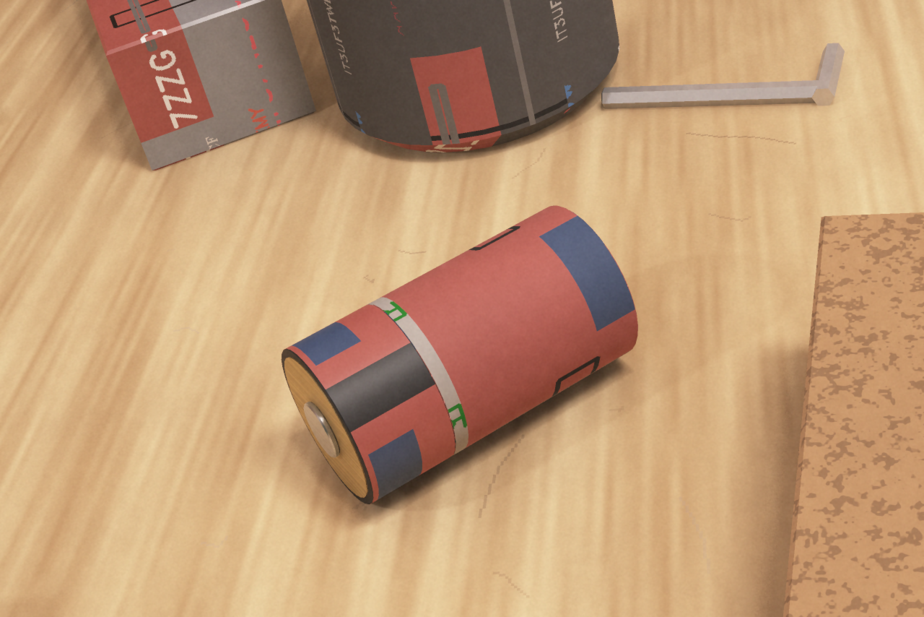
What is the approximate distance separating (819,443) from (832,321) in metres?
0.028

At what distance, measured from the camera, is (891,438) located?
0.213 m

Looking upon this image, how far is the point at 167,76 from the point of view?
0.389m

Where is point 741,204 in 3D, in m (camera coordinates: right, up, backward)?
(0.063, 0.023, -0.331)

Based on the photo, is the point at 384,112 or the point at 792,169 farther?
the point at 384,112

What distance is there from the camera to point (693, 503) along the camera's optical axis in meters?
0.262

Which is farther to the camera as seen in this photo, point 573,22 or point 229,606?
point 573,22

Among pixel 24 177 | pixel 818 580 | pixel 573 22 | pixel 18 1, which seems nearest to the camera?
pixel 818 580

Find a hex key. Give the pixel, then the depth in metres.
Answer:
[735, 91], 0.362 metres

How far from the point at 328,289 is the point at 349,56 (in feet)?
0.209

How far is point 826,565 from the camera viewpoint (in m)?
0.197

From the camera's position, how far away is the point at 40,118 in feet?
1.459

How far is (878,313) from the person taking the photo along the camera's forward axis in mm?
235

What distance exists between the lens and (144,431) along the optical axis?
0.312m

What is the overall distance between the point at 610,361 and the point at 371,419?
54 mm

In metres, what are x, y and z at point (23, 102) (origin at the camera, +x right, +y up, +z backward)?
(-0.136, 0.064, -0.456)

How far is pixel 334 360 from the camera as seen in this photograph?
0.864 ft

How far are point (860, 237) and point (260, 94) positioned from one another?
0.198 meters
